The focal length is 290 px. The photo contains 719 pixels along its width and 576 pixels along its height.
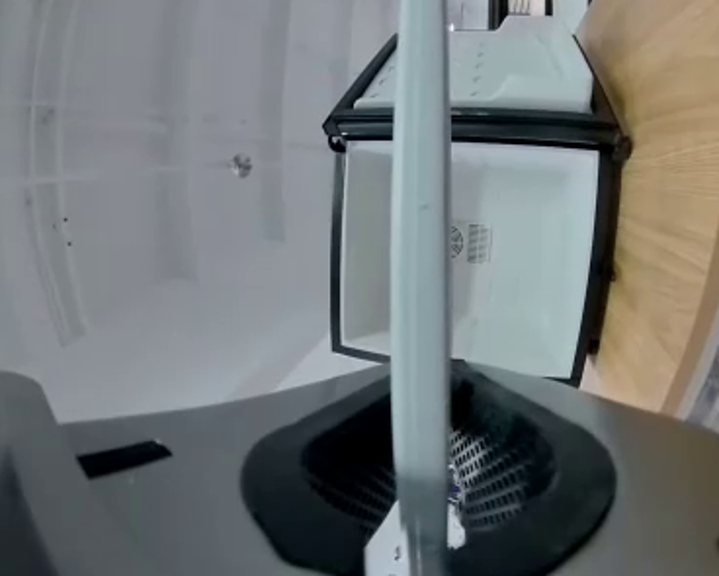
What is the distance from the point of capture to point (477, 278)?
61.8 cm

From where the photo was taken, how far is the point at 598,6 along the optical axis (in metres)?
0.261

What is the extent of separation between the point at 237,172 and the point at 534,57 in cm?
290.5

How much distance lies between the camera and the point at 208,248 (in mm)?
2678

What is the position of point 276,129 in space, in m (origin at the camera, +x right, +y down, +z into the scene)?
(-0.960, -1.624, 2.933)

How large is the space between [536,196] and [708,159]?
39.7 centimetres

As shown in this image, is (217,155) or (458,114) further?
(217,155)

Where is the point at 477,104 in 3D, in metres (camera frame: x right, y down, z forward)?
(0.152, -0.247, 0.327)

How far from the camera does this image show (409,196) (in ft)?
0.237

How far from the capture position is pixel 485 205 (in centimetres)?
56.2

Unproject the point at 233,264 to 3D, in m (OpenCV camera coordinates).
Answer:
(-1.223, -0.193, 2.926)

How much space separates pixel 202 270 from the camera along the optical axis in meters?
2.670

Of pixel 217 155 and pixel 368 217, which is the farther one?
pixel 217 155

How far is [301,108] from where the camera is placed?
3.116 metres

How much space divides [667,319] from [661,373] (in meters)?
0.060

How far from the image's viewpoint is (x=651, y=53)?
162 mm

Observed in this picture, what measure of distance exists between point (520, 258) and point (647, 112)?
0.388 meters

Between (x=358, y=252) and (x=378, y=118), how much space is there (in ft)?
0.803

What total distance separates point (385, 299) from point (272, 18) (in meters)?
3.477

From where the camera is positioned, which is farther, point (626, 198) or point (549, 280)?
point (549, 280)

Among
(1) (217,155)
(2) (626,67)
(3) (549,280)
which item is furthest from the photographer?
(1) (217,155)

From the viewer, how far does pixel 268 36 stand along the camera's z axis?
2.476 metres

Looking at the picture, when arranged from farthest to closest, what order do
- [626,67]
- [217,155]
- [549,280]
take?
[217,155] → [549,280] → [626,67]
